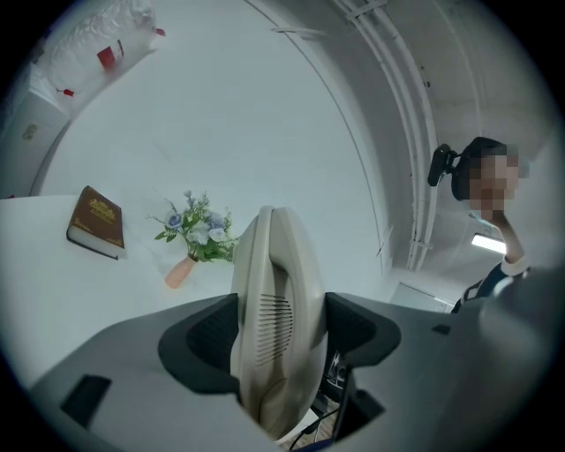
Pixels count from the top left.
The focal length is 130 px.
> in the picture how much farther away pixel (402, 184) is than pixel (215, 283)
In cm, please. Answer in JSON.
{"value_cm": 127.9}
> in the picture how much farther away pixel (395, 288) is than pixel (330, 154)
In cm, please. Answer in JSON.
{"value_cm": 127.3}
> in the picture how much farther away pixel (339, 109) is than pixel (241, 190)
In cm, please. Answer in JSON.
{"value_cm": 23.1}
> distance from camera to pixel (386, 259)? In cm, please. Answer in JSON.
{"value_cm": 195.8}
